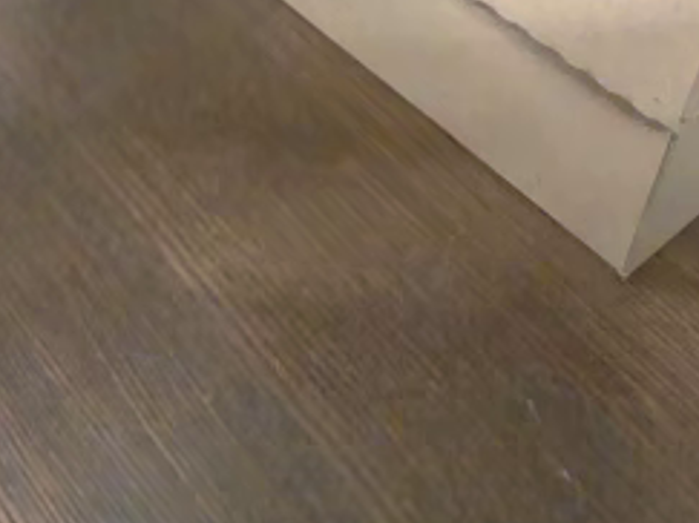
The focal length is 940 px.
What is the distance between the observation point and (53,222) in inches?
10.28

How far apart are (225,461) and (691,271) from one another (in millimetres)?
129

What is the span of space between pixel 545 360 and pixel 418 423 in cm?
3.6

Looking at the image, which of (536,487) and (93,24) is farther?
(93,24)

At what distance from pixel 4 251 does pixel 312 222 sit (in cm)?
8.1

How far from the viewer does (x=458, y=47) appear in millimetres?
243

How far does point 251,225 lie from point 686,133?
11.7 centimetres

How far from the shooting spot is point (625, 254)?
236 millimetres

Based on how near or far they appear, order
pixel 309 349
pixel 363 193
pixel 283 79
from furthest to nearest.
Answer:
pixel 283 79
pixel 363 193
pixel 309 349

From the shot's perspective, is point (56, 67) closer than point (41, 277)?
No

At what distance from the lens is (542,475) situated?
0.699 ft

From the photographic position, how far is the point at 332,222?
0.257m

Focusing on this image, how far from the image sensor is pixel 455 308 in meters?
0.239

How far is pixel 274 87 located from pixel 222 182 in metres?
0.039

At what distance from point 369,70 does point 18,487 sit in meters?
0.154

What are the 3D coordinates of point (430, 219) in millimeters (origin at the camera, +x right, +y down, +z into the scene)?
(23, -12, 256)

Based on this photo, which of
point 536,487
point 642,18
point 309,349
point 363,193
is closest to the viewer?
point 642,18

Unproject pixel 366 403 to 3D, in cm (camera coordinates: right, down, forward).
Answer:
(0.5, 3.4, 22.6)

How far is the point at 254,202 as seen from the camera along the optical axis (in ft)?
0.860

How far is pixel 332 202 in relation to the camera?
0.857ft

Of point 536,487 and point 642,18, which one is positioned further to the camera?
point 536,487

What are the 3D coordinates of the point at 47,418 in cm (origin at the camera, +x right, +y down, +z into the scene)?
(-7.0, 3.6, 22.8)

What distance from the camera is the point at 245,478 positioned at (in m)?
0.217
